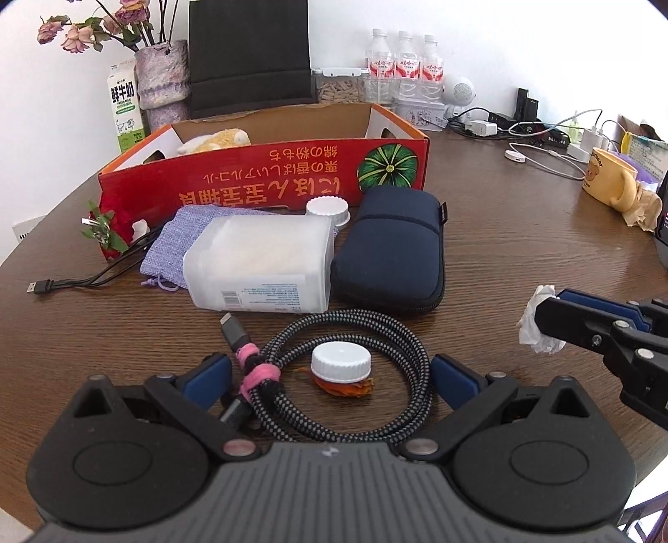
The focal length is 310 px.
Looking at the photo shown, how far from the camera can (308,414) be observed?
145 mm

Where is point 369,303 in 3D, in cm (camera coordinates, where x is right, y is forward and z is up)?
(2.3, 18.7, -1.4)

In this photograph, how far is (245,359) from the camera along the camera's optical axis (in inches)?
5.72

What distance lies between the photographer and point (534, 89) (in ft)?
2.056

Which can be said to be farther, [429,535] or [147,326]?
[147,326]

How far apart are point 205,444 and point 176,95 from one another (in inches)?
28.01

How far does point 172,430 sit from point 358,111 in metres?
0.490

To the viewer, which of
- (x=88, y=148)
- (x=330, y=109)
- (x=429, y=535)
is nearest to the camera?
(x=429, y=535)

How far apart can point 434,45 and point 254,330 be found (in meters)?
0.747

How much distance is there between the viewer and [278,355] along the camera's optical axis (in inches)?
6.58

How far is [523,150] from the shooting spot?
1.768ft

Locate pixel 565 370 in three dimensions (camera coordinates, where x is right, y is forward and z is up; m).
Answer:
(0.150, 0.152, -0.058)

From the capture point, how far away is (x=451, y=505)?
41mm

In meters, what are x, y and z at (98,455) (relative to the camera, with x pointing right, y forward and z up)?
(-0.049, 0.044, -0.037)

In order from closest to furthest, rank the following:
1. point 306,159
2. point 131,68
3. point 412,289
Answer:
point 412,289 < point 306,159 < point 131,68

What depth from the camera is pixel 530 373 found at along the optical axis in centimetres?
15.4

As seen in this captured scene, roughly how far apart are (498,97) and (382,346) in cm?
83.8

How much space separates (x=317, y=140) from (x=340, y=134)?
0.791 ft

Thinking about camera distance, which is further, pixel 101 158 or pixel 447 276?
pixel 101 158

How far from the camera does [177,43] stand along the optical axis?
0.462 meters

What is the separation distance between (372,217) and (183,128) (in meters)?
0.380

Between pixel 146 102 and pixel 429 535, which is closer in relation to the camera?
pixel 429 535

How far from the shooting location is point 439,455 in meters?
0.056
